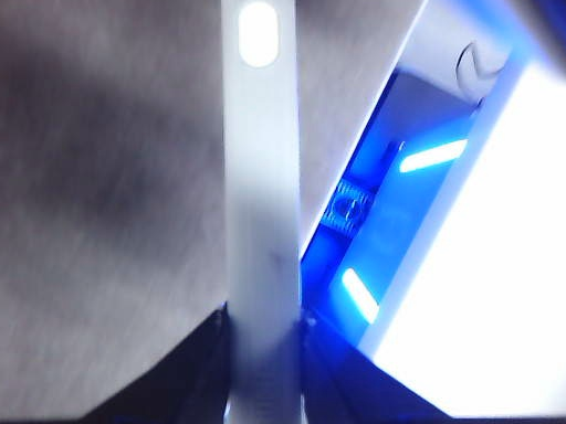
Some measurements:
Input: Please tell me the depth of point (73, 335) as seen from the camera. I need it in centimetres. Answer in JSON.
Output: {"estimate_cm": 21}
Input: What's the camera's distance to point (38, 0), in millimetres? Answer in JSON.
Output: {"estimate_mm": 197}
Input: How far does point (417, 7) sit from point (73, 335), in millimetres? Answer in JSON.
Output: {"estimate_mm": 201}
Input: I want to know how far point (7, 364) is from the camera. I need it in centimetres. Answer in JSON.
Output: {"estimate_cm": 21}
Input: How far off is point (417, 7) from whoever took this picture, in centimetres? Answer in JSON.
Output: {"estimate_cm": 22}
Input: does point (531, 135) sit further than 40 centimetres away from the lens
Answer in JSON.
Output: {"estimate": false}
